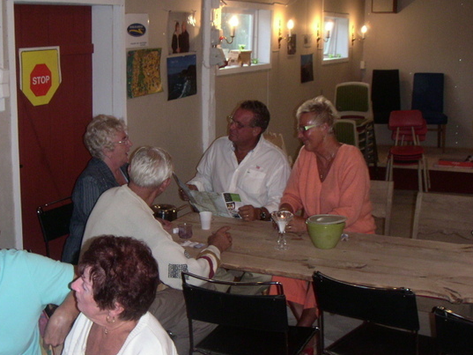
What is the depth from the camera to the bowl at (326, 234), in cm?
317.4
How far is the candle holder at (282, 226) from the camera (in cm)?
314.1
